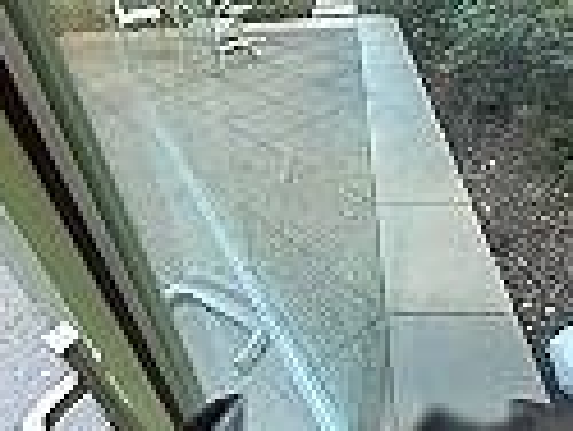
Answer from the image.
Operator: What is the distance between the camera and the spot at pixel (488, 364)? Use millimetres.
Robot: 1153 mm.
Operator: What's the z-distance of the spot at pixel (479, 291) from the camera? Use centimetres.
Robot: 135.7 cm.
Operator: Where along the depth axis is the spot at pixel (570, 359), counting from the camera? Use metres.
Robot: 1.104 m.
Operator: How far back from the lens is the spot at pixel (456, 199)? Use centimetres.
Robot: 177.4 cm.
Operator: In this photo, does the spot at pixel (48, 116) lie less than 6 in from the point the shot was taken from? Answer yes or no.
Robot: No.
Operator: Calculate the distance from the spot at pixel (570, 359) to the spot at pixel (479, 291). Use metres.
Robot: 0.329 m.
